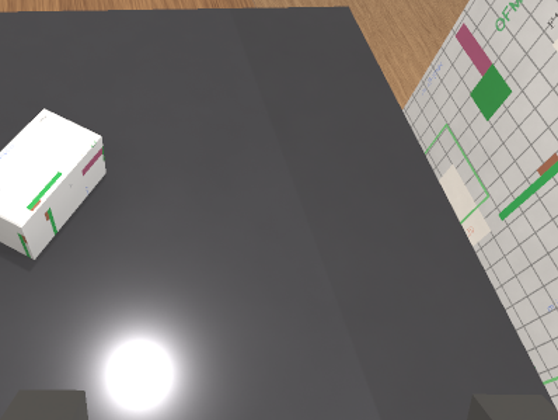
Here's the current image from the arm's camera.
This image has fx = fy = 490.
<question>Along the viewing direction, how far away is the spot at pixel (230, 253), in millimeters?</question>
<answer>approx. 261 millimeters</answer>
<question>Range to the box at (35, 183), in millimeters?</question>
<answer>approx. 221 millimeters</answer>
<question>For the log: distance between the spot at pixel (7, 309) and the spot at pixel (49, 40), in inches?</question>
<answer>approx. 7.7 inches</answer>
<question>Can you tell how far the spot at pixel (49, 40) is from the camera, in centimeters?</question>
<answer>approx. 32.2 centimeters</answer>
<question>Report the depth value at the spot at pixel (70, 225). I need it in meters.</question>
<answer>approx. 0.247 meters</answer>
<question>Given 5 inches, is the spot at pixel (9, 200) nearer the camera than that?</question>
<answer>nope</answer>
